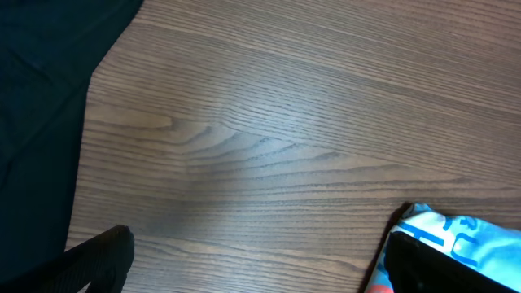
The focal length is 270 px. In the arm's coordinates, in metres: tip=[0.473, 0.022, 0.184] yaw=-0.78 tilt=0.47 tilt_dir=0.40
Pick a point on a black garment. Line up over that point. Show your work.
Black garment: at (60, 33)
Going straight down, the gripper lands at: (226, 175)
Error right in the picture ≈ -0.153 m
Error up in the picture ≈ 0.132 m
Picture right, in the arm's axes = (cos(yaw), sin(yaw)) = (cos(-0.78), sin(-0.78)) = (0.711, -0.703)
Picture up, in the arm's axes = (-sin(yaw), cos(yaw)) = (0.703, 0.711)
Move = error right * picture right + error up * picture up = -0.153 * (0.711, -0.703) + 0.132 * (0.703, 0.711) = (-0.016, 0.201) m
New position = tip + move = (0.473, 0.022) + (-0.016, 0.201) = (0.457, 0.223) m
Distance to move = sqrt((-0.016)^2 + 0.201^2) = 0.202 m
Lined up before moving (within 0.02 m)? 0.202 >= 0.02, so no
